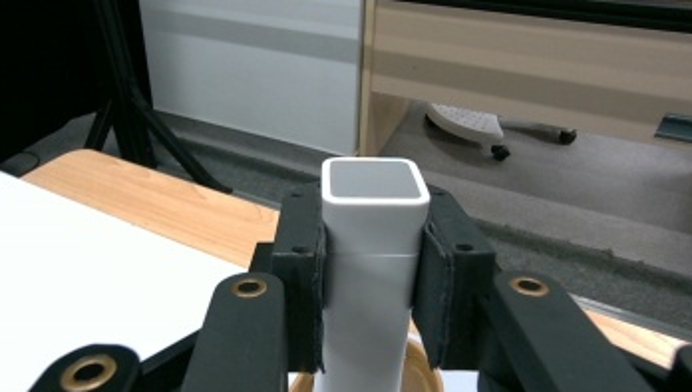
* **pixel (319, 64) depth estimate:** 1.4 metres
* **dist pixel (175, 196) to pixel (319, 64):** 1.0 metres
* **more remote of pixel (10, 353) and pixel (319, 16):** pixel (319, 16)
